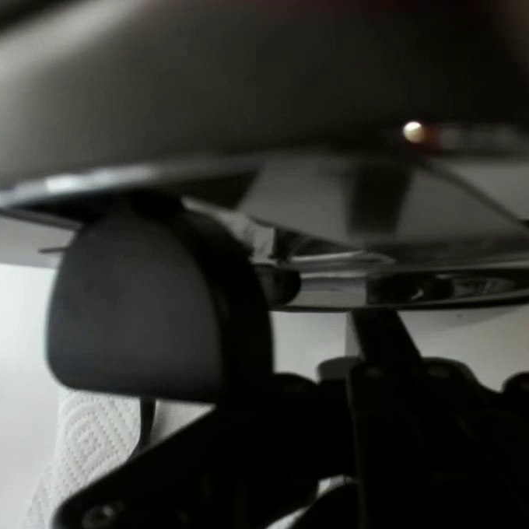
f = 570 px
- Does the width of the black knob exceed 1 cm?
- Yes
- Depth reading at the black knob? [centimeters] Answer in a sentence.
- The photo places the black knob at a depth of 8.1 cm.
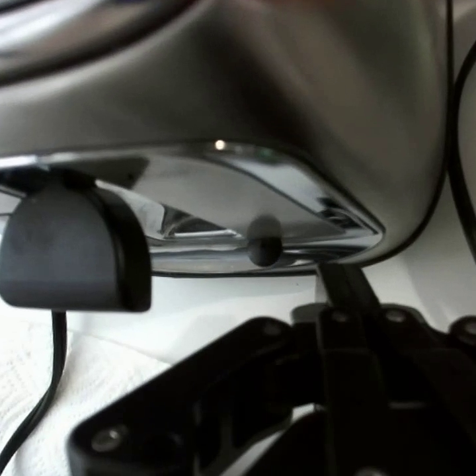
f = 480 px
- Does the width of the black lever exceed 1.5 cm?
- Yes
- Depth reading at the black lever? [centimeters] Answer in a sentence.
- The photo places the black lever at a depth of 10.7 cm.
